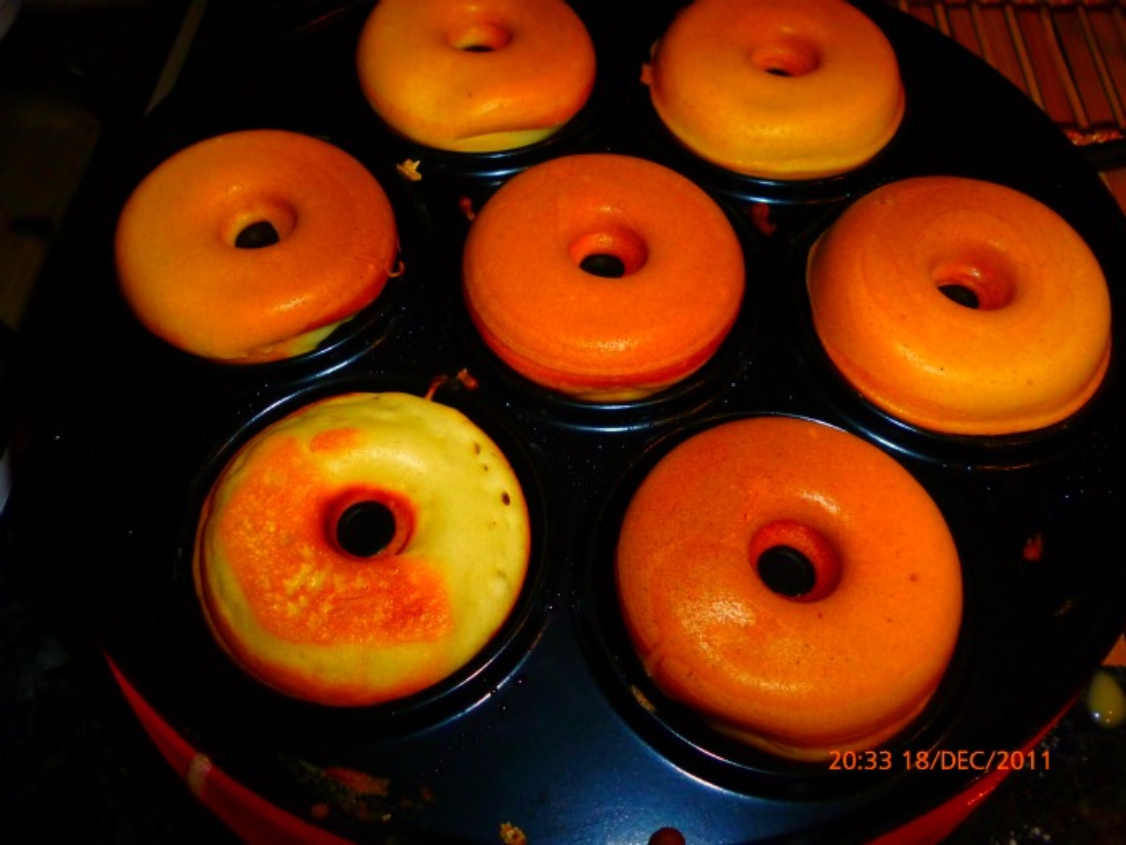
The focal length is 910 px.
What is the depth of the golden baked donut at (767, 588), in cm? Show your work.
Endpoints: (616, 588), (962, 588)
Physical size ≈ 7.3 cm
Size in the image = 962 − 616 = 346 px
Distance from the camera = focal length × physical size / size in the image = 910 × 7.3 / 346 = 19.2 cm
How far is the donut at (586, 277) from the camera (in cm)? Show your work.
Endpoints: (461, 277), (746, 277)
Physical size ≈ 7.4 cm
Size in the image = 746 − 461 = 285 px
Distance from the camera = focal length × physical size / size in the image = 910 × 7.4 / 285 = 23.6 cm
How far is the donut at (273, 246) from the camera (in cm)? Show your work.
Endpoints: (113, 246), (398, 246)
Physical size ≈ 7.6 cm
Size in the image = 398 − 113 = 285 px
Distance from the camera = focal length × physical size / size in the image = 910 × 7.6 / 285 = 24.3 cm
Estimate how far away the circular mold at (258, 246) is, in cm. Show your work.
Endpoints: (113, 246), (400, 246)
Physical size ≈ 7.9 cm
Size in the image = 400 − 113 = 287 px
Distance from the camera = focal length × physical size / size in the image = 910 × 7.9 / 287 = 25.0 cm
